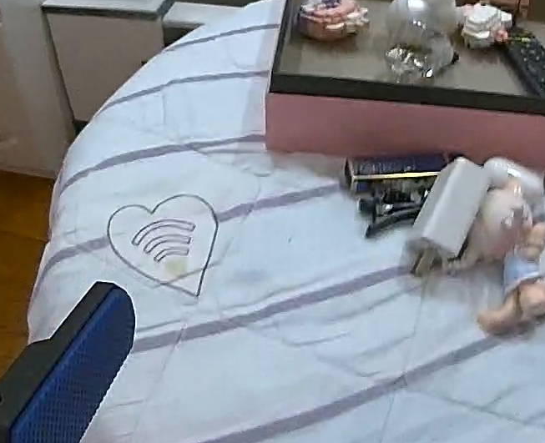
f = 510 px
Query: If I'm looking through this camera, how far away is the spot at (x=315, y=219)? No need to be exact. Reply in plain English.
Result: The spot at (x=315, y=219) appears at a camera distance of 30cm.
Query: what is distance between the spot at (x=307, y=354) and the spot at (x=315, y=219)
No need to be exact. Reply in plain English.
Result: The segment joining the spot at (x=307, y=354) and the spot at (x=315, y=219) has a length of 8cm.
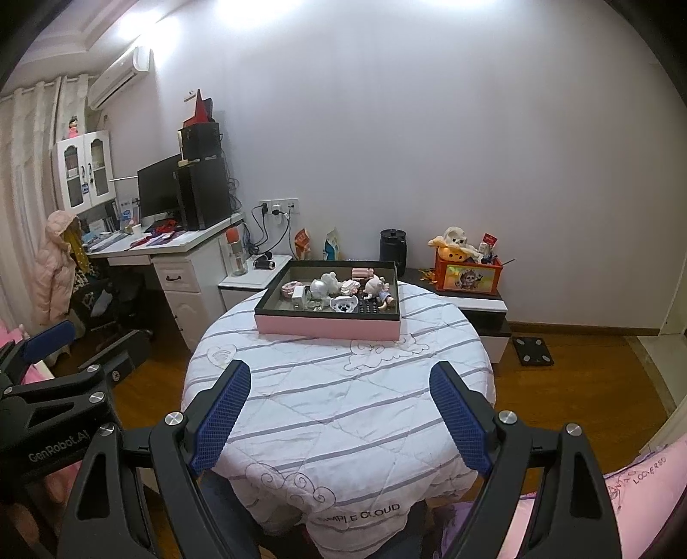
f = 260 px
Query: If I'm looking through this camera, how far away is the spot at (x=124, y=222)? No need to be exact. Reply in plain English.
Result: The spot at (x=124, y=222) appears at a camera distance of 168cm.
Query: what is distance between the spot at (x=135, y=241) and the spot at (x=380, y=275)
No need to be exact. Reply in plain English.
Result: The segment joining the spot at (x=135, y=241) and the spot at (x=380, y=275) has a length of 156cm.
